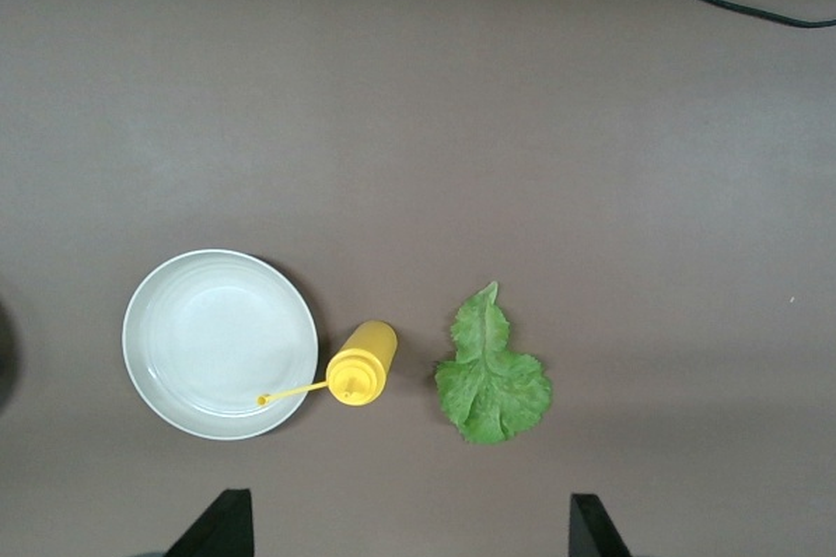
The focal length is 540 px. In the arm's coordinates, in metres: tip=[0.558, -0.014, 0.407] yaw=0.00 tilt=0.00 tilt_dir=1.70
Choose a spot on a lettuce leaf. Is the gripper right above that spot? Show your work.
Lettuce leaf: at (496, 389)
Where the gripper would land: (437, 321)
Error right in the picture ~ 0.061 m
Error up in the picture ~ -0.072 m
Picture right, in the arm's axes = (cos(yaw), sin(yaw)) = (cos(0.00), sin(0.00)) = (1.000, 0.000)
Picture up, in the arm's axes = (-sin(yaw), cos(yaw)) = (0.000, 1.000)
Move = error right * picture right + error up * picture up = 0.061 * (1.000, 0.000) + (-0.072) * (0.000, 1.000) = (0.061, -0.072) m
New position = tip + move = (0.558, -0.014) + (0.061, -0.072) = (0.619, -0.086) m
Length of the move = sqrt(0.061**2 + (-0.072)**2) = 0.094 m
Lined up (within 0.02 m)? 0.094 >= 0.02, so no
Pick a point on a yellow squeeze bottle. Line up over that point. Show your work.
Yellow squeeze bottle: at (359, 368)
Where the gripper would land: (437, 321)
Error right in the picture ~ -0.059 m
Error up in the picture ~ -0.016 m
Picture right, in the arm's axes = (cos(yaw), sin(yaw)) = (cos(0.00), sin(0.00)) = (1.000, 0.000)
Picture up, in the arm's axes = (-sin(yaw), cos(yaw)) = (0.000, 1.000)
Move = error right * picture right + error up * picture up = -0.059 * (1.000, 0.000) + (-0.016) * (0.000, 1.000) = (-0.059, -0.016) m
New position = tip + move = (0.558, -0.014) + (-0.059, -0.016) = (0.499, -0.030) m
Length of the move = sqrt((-0.059)**2 + (-0.016)**2) = 0.061 m
Already lined up (within 0.02 m)? 0.061 >= 0.02, so no
